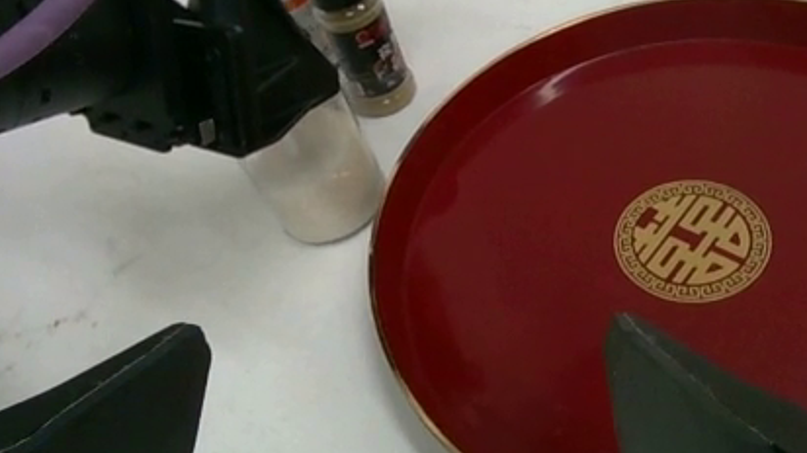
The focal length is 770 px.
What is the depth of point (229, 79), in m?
0.282
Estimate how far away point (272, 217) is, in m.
0.444
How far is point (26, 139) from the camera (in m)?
0.560
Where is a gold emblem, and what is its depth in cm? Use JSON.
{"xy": [692, 241], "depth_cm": 35.9}
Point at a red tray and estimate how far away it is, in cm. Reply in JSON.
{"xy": [784, 180], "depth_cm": 36.6}
